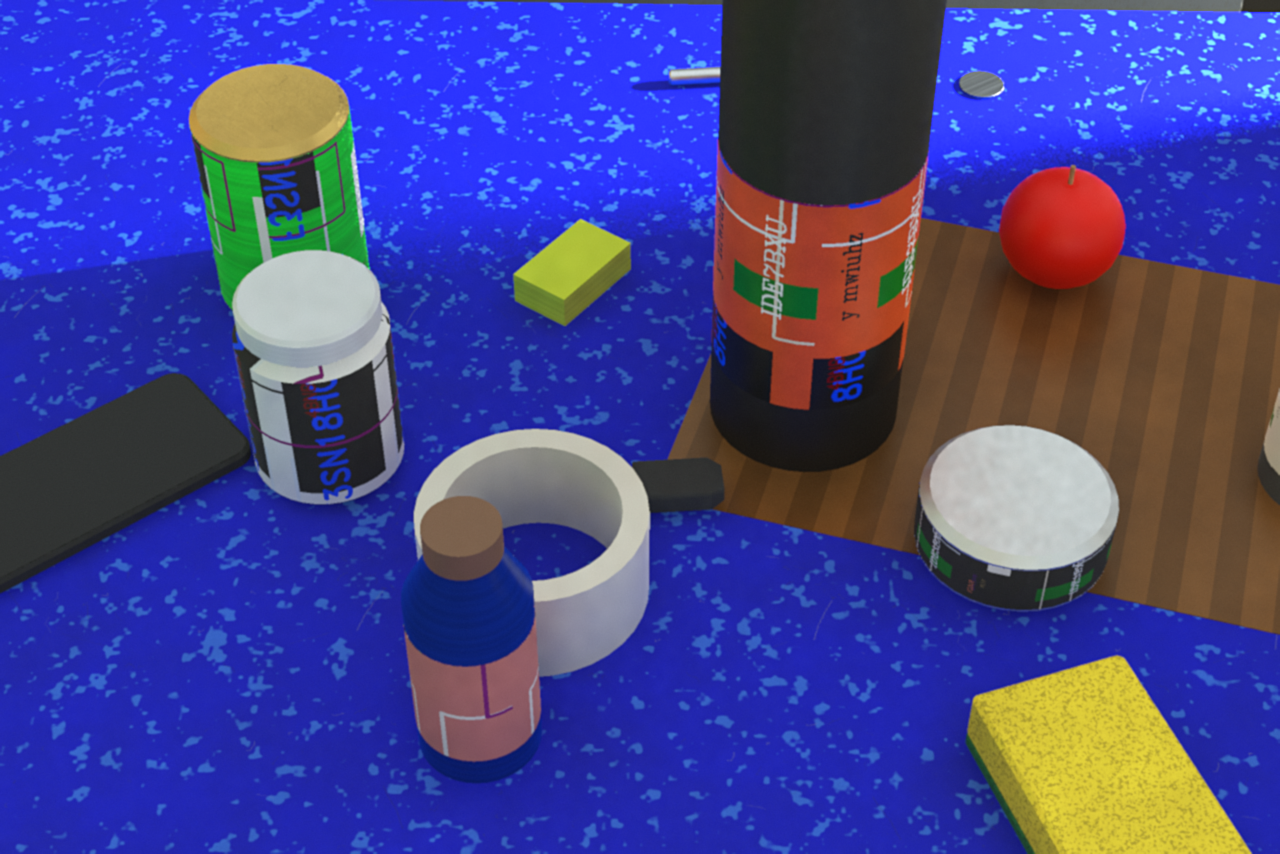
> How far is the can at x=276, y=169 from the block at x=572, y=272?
0.158 meters or so.
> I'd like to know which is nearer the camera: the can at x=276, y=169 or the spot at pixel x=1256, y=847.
The closer one is the spot at pixel x=1256, y=847.
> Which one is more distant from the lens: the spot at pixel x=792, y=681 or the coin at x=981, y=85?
The coin at x=981, y=85 is further.
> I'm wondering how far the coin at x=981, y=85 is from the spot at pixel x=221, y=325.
0.442 meters or so.
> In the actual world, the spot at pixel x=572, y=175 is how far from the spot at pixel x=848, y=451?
Close to 0.252 meters.
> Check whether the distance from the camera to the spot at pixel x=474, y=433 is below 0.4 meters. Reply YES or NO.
NO
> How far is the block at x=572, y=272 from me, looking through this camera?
That's 1.010 meters.
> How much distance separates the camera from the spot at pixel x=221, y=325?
1.009 meters.
